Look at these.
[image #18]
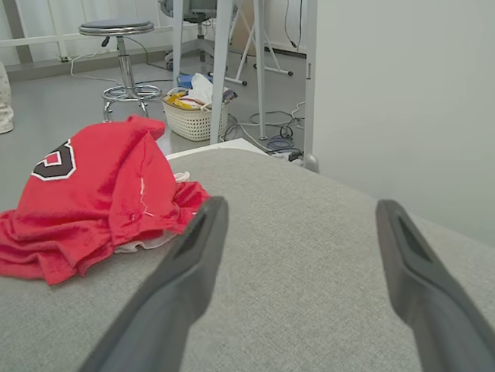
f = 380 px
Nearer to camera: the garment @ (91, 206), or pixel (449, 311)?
Pixel (449, 311).

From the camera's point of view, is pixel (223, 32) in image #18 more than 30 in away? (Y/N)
Y.

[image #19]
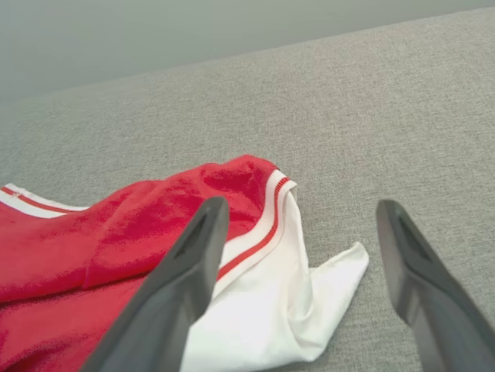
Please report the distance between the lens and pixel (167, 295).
About 3 in.

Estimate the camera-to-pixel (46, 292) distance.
About 8 in.

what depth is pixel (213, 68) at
About 16 in.

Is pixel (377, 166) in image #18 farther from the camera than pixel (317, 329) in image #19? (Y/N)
Y.

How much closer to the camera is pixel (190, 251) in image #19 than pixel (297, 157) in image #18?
50 in.

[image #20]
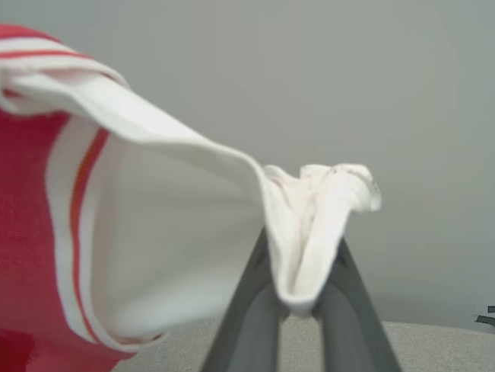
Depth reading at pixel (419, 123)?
About 16 in.

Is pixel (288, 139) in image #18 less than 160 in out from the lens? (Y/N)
Y.

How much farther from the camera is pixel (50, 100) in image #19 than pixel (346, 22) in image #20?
3 in.

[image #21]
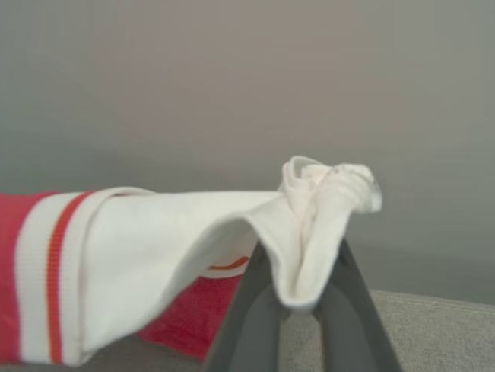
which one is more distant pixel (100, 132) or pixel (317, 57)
Pixel (100, 132).

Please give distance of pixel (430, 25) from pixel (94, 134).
About 14 in.

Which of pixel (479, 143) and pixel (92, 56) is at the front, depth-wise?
Pixel (479, 143).

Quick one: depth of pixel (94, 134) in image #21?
About 17 in.

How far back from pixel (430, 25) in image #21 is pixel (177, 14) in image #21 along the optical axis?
About 2 in.

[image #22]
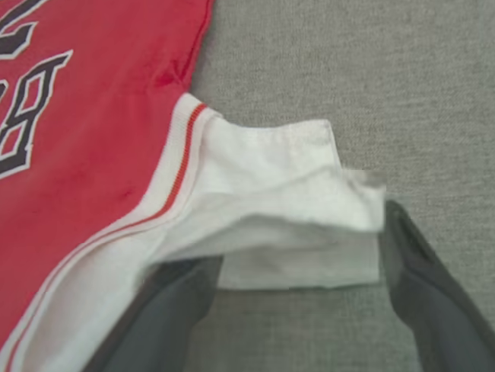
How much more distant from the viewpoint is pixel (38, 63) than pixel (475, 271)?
About 4 in.

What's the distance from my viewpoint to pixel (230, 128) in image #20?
About 18 in.

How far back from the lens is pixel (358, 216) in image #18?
About 17 in.

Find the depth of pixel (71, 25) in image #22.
About 8 in.

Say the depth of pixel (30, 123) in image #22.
About 7 in.

